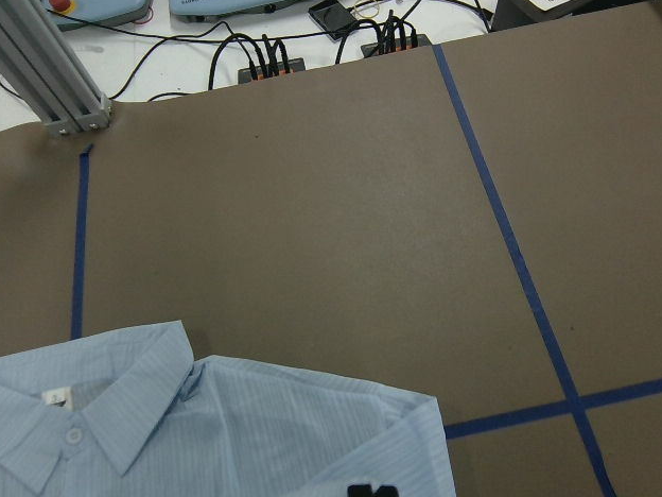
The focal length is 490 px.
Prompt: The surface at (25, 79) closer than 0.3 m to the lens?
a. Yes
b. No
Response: b.

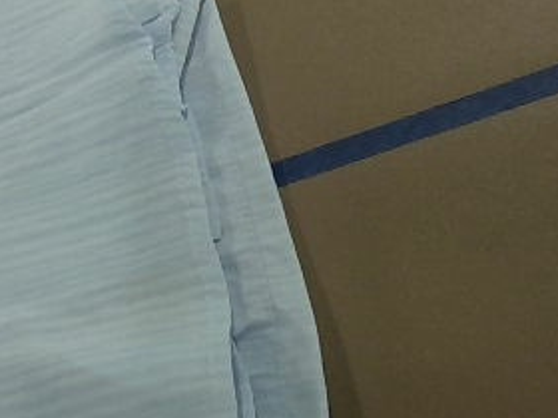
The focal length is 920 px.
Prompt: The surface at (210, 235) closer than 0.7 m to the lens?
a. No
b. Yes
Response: b.

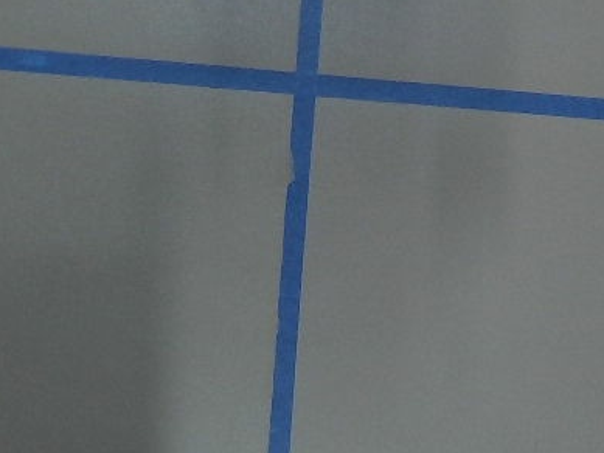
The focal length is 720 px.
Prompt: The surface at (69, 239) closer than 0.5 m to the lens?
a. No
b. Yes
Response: b.

